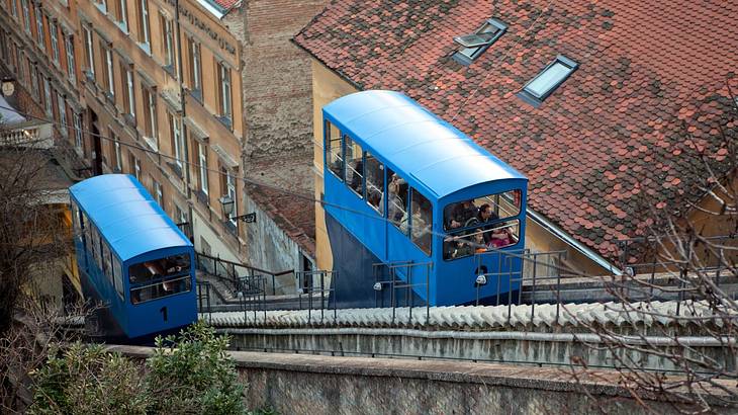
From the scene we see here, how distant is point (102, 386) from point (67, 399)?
0.75 meters

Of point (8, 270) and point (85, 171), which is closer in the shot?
point (8, 270)

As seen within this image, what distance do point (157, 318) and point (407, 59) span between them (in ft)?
25.1

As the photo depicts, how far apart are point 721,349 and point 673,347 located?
619 mm

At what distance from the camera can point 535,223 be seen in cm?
2092

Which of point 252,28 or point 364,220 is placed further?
point 252,28

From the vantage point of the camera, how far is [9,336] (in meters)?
20.2

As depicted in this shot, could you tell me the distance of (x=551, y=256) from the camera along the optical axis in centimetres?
2061

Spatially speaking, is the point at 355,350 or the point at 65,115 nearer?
the point at 355,350

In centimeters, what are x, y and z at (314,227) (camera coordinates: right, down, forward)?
(-140, 51, 2967)

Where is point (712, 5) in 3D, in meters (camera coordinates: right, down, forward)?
(6.44, -3.79, 21.58)

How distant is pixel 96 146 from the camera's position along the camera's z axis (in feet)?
139

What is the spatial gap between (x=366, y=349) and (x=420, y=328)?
1.57 metres

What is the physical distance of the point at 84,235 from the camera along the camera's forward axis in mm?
26938

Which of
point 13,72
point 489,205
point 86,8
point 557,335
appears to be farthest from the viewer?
point 13,72

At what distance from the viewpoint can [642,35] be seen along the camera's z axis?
2188 cm

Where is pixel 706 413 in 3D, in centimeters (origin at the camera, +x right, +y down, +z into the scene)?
(370, 226, 1261)

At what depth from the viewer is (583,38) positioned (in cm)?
2266

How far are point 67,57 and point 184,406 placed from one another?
2955 cm

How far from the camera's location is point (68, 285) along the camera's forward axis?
33.6 meters

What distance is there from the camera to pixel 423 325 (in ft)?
61.3

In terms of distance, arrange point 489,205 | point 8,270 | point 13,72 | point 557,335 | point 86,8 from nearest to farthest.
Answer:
point 557,335 < point 489,205 < point 8,270 < point 86,8 < point 13,72

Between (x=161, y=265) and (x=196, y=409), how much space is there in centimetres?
812
